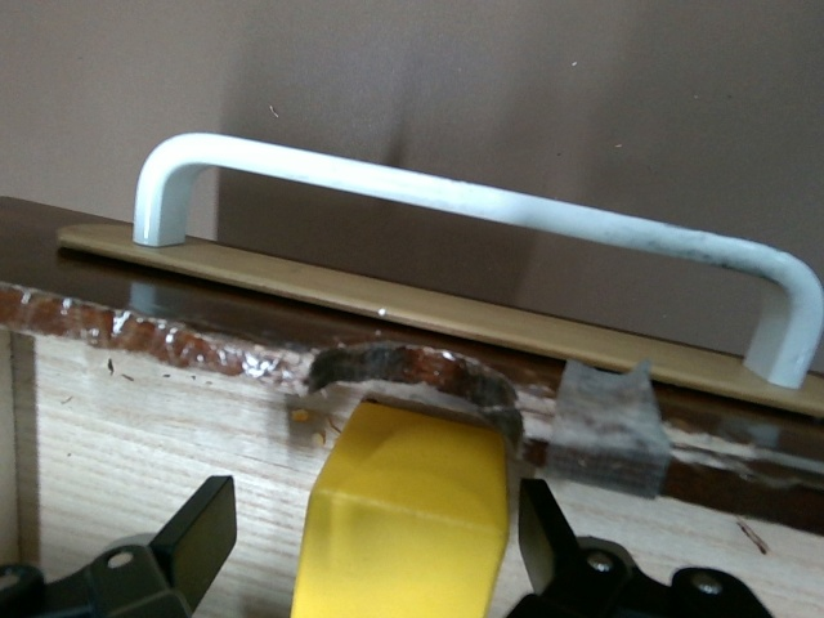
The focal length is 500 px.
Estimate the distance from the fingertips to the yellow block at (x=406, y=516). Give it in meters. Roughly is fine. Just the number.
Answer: 0.05
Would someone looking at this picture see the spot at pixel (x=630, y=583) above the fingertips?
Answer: no
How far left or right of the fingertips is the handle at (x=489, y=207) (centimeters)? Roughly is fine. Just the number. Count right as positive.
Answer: +3
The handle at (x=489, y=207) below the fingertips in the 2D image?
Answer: no
